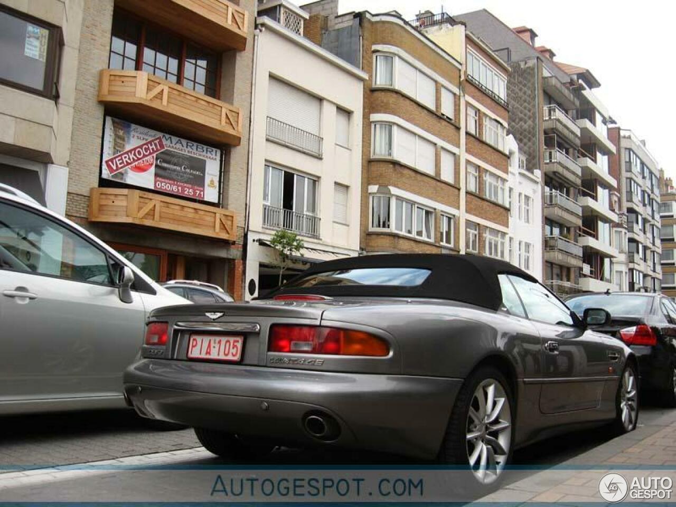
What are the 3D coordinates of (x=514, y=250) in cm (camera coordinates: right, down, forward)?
(1007, -20, 4016)

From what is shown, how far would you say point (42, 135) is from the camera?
16.3 metres

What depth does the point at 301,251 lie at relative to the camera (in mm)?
23953

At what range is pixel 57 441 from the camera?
5207 millimetres

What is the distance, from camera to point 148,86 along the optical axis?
1908cm

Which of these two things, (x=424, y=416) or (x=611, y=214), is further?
(x=611, y=214)

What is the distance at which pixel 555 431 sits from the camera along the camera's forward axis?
471 centimetres

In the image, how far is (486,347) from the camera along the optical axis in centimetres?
383

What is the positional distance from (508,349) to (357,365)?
3.79 feet

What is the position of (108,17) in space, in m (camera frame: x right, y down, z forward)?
(-6.20, -6.37, 18.98)

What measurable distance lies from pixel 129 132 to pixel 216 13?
4.73 m

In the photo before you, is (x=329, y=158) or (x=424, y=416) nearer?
(x=424, y=416)

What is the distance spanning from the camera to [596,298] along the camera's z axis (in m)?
9.19

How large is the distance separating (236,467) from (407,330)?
163 centimetres

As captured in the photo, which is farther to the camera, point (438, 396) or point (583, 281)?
point (583, 281)

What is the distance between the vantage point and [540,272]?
43281 mm

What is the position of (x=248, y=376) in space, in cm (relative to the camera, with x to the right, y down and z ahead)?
(-44, 61, 347)

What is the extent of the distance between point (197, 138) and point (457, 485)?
1935cm

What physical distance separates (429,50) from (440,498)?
3050 centimetres

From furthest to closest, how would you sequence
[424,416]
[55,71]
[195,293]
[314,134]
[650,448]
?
[314,134] > [55,71] > [195,293] > [650,448] > [424,416]

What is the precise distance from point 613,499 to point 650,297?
6.00m

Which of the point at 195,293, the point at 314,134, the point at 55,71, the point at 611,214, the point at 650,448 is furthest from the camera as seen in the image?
the point at 611,214

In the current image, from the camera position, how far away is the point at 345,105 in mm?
27344
